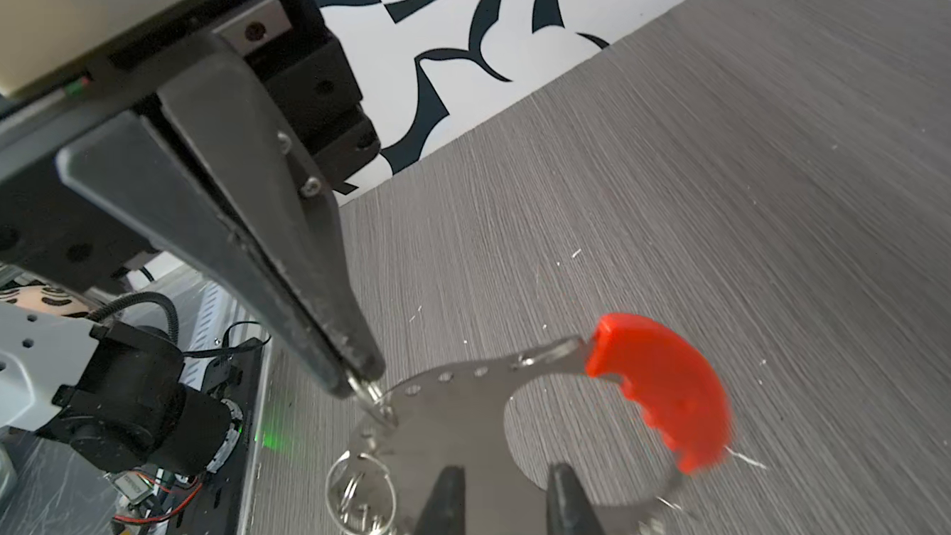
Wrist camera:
What left-right shift would put the TCP in line with the red grip at (674, 383) in centimetres? Use signs: + is right.
Answer:
5.4
How much reach is still needed along the approach axis to get level with the red grip at (674, 383) in centimetres?
Answer:
5.0
